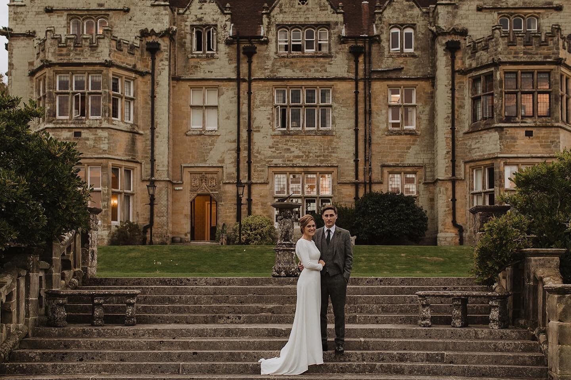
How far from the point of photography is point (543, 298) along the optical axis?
11.8m

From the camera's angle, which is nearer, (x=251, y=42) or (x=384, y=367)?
(x=384, y=367)

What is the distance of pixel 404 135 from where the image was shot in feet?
95.7

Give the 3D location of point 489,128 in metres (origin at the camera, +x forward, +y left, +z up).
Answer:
(27.06, -7.10, 2.15)

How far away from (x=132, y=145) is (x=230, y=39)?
5450 mm

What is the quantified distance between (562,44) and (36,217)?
21.0m

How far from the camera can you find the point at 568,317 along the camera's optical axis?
10.6 m

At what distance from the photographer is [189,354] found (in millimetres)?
11125

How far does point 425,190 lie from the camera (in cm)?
2895

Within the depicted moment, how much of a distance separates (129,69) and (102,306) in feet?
54.8

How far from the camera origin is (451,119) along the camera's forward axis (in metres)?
28.2

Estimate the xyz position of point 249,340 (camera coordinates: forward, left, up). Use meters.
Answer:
(11.41, 0.53, -2.21)

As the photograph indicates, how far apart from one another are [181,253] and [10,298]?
432 inches

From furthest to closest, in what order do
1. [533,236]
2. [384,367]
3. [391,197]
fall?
[391,197] → [533,236] → [384,367]

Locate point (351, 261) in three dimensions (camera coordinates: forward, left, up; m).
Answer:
(10.77, -0.92, -0.99)

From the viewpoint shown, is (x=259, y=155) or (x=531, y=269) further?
(x=259, y=155)

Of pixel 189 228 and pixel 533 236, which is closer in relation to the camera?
pixel 533 236

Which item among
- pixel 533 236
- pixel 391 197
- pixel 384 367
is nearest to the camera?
pixel 384 367

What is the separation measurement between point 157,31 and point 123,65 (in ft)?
7.02

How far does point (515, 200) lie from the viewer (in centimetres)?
1388

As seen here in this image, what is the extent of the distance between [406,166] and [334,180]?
108 inches

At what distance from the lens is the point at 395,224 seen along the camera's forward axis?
26922mm

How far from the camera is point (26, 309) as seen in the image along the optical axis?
39.9 ft
